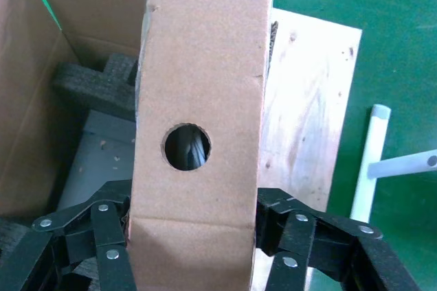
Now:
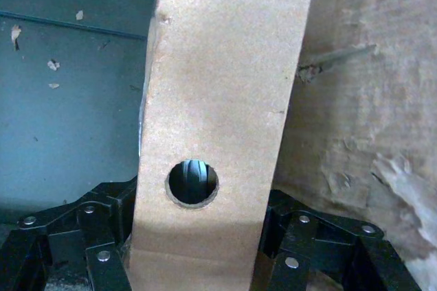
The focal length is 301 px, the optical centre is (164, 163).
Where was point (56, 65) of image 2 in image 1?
[118, 158]
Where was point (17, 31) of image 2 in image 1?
[103, 141]
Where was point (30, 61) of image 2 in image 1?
[106, 155]
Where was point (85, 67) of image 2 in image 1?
[131, 161]
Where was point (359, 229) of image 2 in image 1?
on the gripper
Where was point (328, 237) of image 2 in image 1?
on the gripper
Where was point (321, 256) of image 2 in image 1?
on the gripper
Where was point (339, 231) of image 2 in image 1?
on the gripper
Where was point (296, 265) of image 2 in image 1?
on the gripper
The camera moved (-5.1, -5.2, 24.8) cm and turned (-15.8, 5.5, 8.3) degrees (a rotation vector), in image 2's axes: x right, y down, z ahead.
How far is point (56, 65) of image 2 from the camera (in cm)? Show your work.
Same point in image 1: (118, 158)
Lens distortion: small
Without the rotation = (118, 158) rotated by (15.8, -5.5, -8.3) degrees = (79, 81)
Parallax in x = 79 - 56 = 23 px
Pixels from centre = 79 - 164 = -85 px
Depth = (focal length * move right - pixels from centre * move ahead) / parallax = (301 * (-5.1) - (-85) * 24.8) / 23 = (-1535.1 - (-2108)) / 23 = 572.9 / 23 = 24.9 cm
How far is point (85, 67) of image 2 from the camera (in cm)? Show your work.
Same point in image 1: (131, 161)
Lens distortion: small
Without the rotation = (131, 161) rotated by (15.8, -5.5, -8.3) degrees = (93, 83)
Parallax in y = 83 - 67 = 16 px
Pixels from centre = 83 - 163 = -80 px
Depth = (focal length * move down - pixels from centre * move ahead) / parallax = (301 * (-5.2) - (-80) * 24.8) / 16 = (-1565.2 - (-1984)) / 16 = 418.8 / 16 = 26.2 cm
